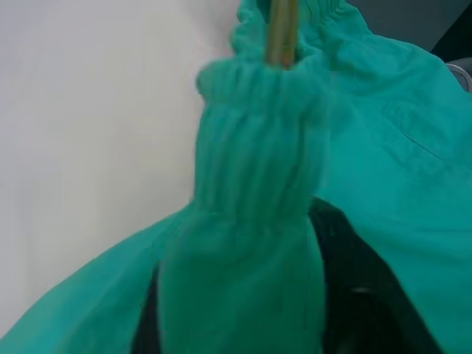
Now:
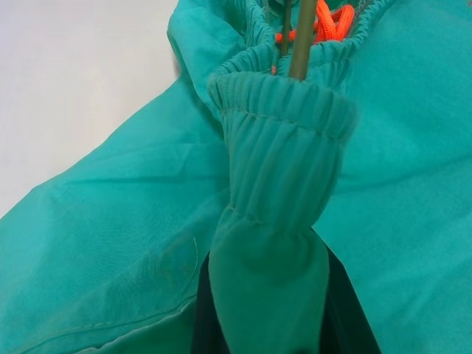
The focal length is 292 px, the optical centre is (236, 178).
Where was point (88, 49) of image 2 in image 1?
[63, 127]
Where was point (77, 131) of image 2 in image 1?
[70, 205]
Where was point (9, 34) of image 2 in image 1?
out of view
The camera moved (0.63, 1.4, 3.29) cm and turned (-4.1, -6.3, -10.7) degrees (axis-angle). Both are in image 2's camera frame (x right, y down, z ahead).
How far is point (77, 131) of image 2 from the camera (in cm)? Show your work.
Match in image 1: (70, 205)
Lens distortion: small
Corrected for the turn = (70, 205) rotated by (4.1, 6.3, 10.7) degrees = (110, 157)
Disparity in x = 110 - 77 = 33 px
Pixels from centre = 110 - 236 = -126 px
Depth = (focal length * move right - pixels from centre * move ahead) / disparity = (292 * 0.63 - (-126) * 3.29) / 33 = (183.96 - (-414.54)) / 33 = 598.5 / 33 = 18.1 cm
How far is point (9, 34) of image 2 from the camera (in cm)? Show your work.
Match in image 1: out of view, so can't triangulate
Estimated depth: about 24.4 cm
